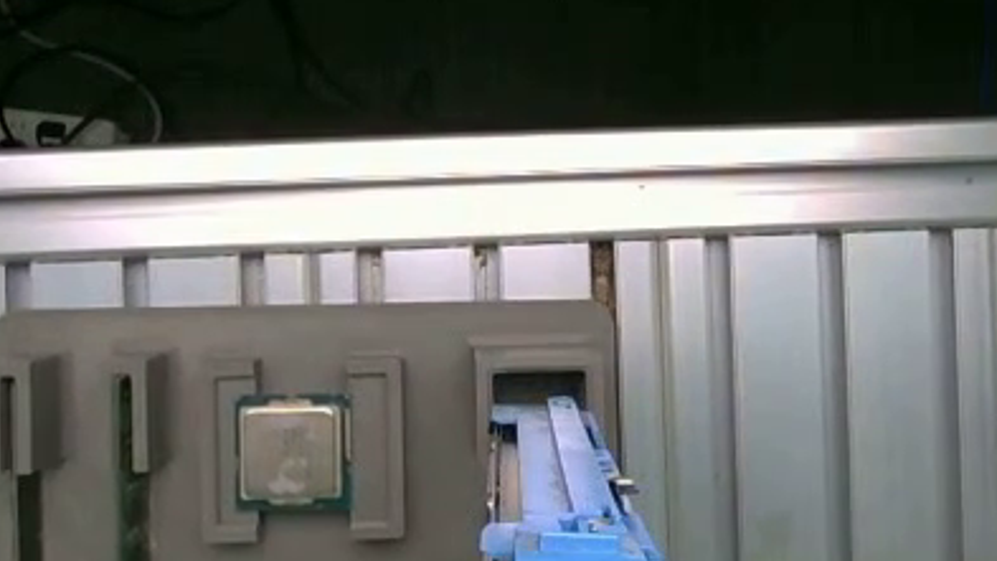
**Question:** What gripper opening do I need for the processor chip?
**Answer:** 3.4 centimeters.

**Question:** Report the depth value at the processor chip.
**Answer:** 32.2 centimeters.

